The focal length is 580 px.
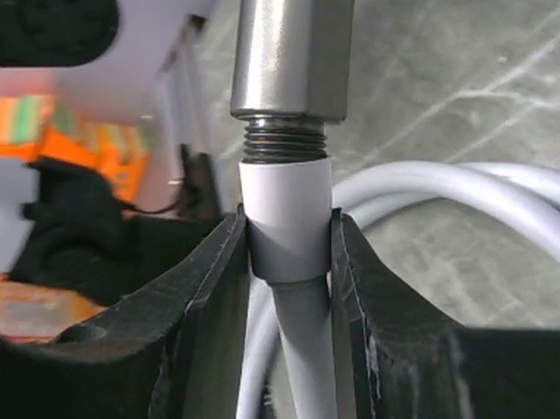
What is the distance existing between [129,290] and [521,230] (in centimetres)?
29.7

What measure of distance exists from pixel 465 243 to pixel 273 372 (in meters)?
0.173

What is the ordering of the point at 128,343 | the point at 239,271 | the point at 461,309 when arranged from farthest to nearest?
the point at 461,309 → the point at 239,271 → the point at 128,343

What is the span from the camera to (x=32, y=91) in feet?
2.163

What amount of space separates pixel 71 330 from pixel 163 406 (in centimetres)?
1.9

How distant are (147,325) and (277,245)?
62mm

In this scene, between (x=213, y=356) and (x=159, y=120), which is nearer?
(x=213, y=356)

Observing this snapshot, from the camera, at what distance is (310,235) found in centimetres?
13.9

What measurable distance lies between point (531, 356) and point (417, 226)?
10.00 inches

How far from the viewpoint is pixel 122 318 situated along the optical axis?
0.272ft

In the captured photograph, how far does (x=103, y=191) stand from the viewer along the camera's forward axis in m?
0.420

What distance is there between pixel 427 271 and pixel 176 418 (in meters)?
0.214

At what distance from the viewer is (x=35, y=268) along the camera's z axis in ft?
1.275

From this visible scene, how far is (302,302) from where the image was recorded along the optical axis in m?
0.144

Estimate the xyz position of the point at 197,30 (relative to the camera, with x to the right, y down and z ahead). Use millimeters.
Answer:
(-92, -200, 631)

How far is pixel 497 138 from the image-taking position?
24.4 centimetres

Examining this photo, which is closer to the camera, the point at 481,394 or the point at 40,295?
the point at 481,394

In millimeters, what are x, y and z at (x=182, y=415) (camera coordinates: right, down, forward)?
(-12, 26, 76)

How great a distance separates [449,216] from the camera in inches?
10.35

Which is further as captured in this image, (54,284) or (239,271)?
(54,284)

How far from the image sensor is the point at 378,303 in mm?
88

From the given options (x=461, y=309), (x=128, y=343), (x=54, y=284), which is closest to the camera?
(x=128, y=343)

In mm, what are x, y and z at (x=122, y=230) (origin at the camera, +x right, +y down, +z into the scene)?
(-110, 14, 413)
